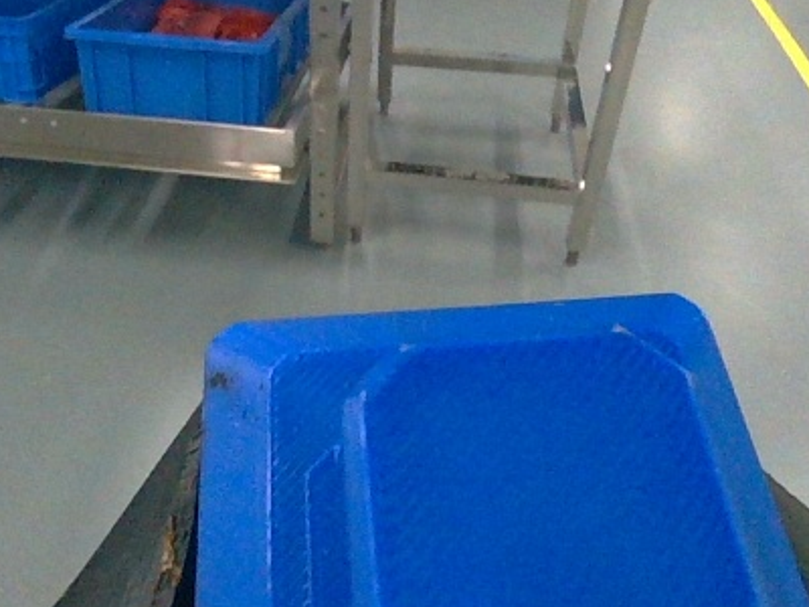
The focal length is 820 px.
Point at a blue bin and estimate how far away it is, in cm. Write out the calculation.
Position in the image: (512, 498)
Edge pixels: (201, 495), (769, 495)
Size in pixels = 769 − 201 = 568 px
Real size ≈ 4.7 cm
Depth = focal length × real size / size in pixels = 820 × 4.7 / 568 = 6.8 cm
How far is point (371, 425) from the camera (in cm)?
6.6
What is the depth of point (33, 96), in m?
1.530
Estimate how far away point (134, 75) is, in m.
1.429
